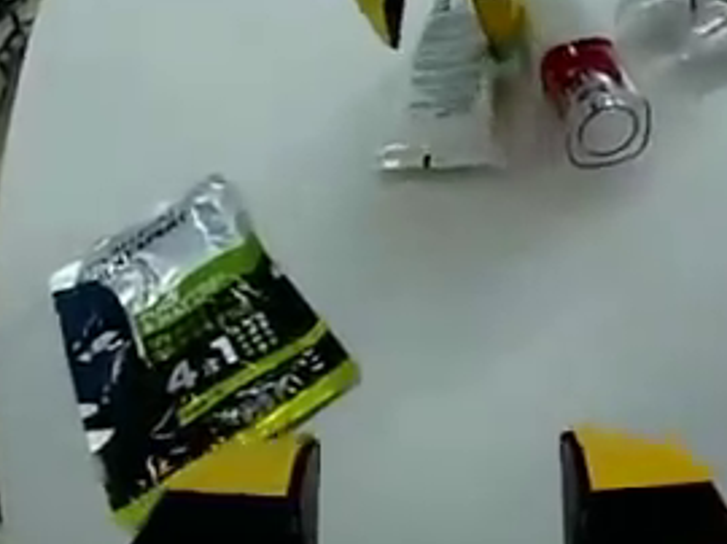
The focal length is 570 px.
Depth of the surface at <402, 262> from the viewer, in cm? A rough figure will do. 24 centimeters.
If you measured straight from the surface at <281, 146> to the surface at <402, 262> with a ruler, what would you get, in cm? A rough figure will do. They're about 12 centimeters apart.
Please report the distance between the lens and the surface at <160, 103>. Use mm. Maybe 397 millimeters.
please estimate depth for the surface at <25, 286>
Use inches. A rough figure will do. 12 inches.
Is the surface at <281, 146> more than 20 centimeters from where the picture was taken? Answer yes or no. yes
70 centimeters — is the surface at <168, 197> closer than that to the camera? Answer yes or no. yes
